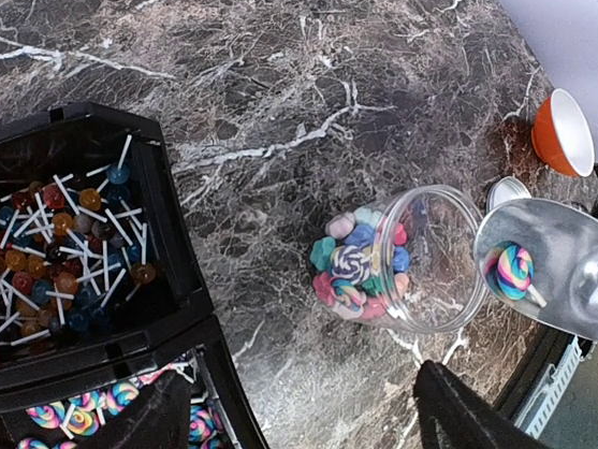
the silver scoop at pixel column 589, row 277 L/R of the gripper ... Right.
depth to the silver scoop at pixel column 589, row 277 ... 6.3 in.
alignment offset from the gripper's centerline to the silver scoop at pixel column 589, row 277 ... 6.5 in to the right; 0.9 in down.
